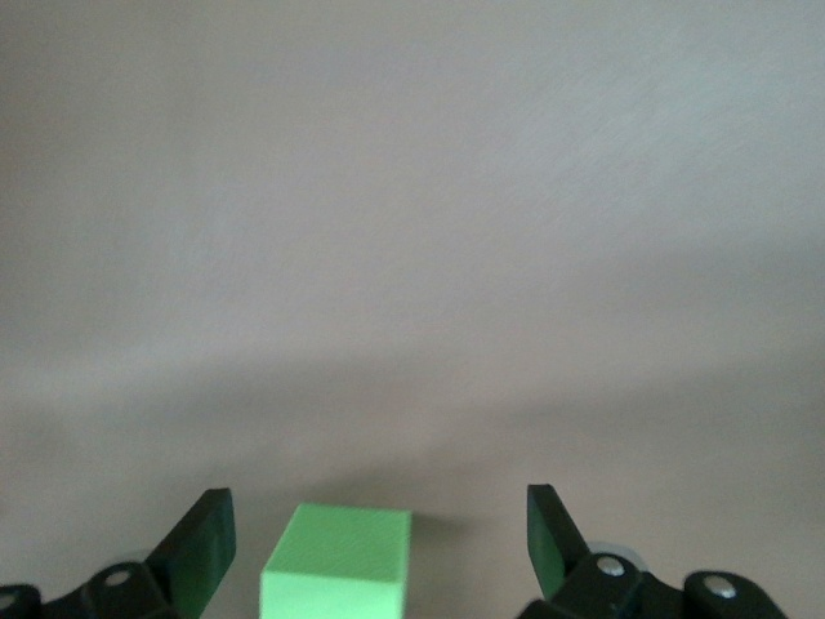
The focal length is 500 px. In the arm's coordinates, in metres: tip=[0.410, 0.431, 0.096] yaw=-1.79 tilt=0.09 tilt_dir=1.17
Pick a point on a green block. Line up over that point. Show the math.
Green block: pixel (338, 561)
Going straight down, the gripper lands at: (409, 405)
Offset right in the picture ≈ -0.026 m
Offset up in the picture ≈ -0.053 m
Picture right, in the arm's axes = (cos(yaw), sin(yaw)) = (cos(-1.79), sin(-1.79)) = (-0.217, -0.976)
Picture up, in the arm's axes = (-sin(yaw), cos(yaw)) = (0.976, -0.217)
Move = offset right × picture right + offset up × picture up = -0.026 × (-0.217, -0.976) + (-0.053) × (0.976, -0.217) = (-0.046, 0.037) m
New position = tip + move = (0.410, 0.431) + (-0.046, 0.037) = (0.364, 0.468) m
Distance to move = √((-0.046)² + 0.037²) = 0.059 m
Lined up before moving (within 0.02 m)? 0.059 ≥ 0.02, so no
